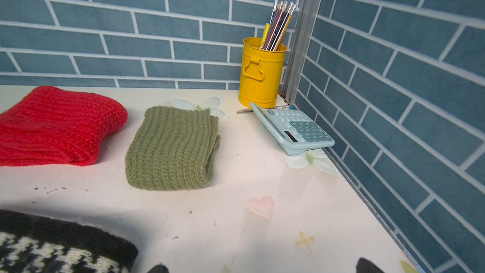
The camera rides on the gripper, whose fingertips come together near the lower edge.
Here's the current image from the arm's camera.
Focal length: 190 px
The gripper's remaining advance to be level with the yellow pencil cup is 37 cm.
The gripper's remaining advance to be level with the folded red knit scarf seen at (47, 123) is 16 cm.
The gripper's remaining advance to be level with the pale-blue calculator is 29 cm.
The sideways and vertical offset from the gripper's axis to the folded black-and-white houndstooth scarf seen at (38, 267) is 15 cm to the left and 3 cm down.
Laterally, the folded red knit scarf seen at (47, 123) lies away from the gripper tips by 26 cm to the left.
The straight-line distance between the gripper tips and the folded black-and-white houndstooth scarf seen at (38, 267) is 16 cm.
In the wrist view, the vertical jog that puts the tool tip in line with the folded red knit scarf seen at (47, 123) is 2 cm up.
